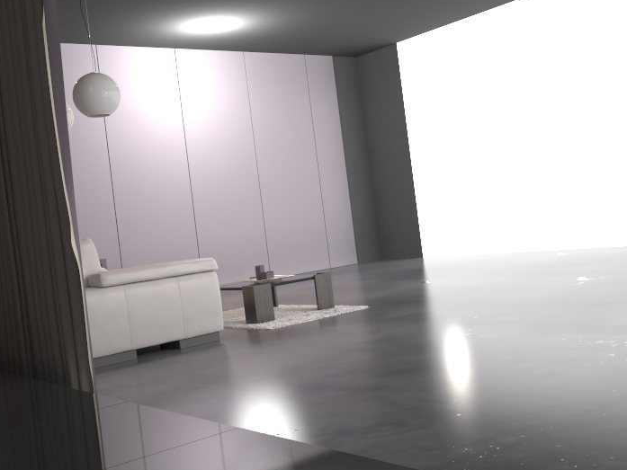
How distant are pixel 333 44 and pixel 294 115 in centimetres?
109

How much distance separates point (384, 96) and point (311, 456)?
10221 millimetres

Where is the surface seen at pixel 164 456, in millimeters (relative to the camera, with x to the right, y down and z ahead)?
(-267, 396, 1463)

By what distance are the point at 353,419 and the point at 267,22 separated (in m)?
7.05

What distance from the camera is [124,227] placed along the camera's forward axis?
366 inches

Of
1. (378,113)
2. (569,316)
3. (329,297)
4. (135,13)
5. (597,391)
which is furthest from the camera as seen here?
(378,113)

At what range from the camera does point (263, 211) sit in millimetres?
10452

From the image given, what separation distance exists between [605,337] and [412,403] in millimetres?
1229

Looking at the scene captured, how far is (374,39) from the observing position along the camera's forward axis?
34.7 ft

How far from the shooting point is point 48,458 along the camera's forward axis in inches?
61.4

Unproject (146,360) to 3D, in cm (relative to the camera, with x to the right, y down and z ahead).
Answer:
(-96, 73, 470)

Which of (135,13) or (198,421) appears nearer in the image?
(198,421)

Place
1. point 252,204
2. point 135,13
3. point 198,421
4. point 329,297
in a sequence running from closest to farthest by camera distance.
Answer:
point 198,421 < point 329,297 < point 135,13 < point 252,204

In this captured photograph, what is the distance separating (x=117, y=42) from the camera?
30.2 ft

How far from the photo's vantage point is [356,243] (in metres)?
11.4

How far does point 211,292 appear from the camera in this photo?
5107mm

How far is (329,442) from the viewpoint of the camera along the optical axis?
2492 millimetres

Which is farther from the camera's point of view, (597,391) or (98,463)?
(597,391)

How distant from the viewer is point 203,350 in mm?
4830

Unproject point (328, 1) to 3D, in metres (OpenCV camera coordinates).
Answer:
(0.16, -2.50, 8.43)

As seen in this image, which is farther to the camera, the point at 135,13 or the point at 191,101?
the point at 191,101

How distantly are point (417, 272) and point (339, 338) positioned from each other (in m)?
4.02

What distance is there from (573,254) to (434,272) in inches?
58.6
